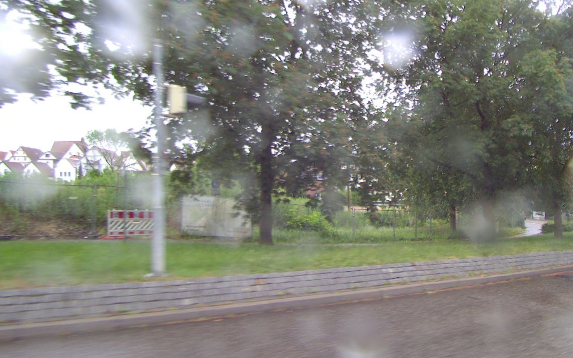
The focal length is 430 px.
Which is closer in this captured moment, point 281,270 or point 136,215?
point 281,270

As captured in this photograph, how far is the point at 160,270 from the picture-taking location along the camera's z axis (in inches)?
253

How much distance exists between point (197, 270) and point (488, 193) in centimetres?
1183

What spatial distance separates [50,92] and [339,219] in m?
30.9

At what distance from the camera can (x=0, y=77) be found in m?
7.35

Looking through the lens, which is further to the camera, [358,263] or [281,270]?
[358,263]

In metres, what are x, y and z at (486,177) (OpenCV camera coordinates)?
(7.34, -0.05, 15.19)

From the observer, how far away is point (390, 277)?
293 inches

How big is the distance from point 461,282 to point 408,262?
45.3 inches

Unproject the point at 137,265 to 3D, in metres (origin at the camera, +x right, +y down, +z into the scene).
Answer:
(-2.33, 1.31, 6.88)

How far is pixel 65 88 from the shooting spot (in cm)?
854

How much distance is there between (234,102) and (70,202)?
34.4 ft

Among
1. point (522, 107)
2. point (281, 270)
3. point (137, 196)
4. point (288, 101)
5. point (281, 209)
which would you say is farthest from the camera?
point (281, 209)

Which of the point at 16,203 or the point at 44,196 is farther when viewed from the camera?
the point at 44,196

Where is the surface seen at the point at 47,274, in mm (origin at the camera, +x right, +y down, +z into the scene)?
(-3258, 1268, 6073)

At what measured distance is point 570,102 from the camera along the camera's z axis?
1223 cm

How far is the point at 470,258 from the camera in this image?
9.09 meters

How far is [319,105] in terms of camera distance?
10964 mm

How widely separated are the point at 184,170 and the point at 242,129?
2.18 m

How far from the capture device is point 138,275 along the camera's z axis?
6082 millimetres

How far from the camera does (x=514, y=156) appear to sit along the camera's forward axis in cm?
1442

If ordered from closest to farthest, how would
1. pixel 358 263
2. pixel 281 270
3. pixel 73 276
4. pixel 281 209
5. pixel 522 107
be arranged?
pixel 73 276 < pixel 281 270 < pixel 358 263 < pixel 522 107 < pixel 281 209

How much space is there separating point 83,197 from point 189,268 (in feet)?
43.3
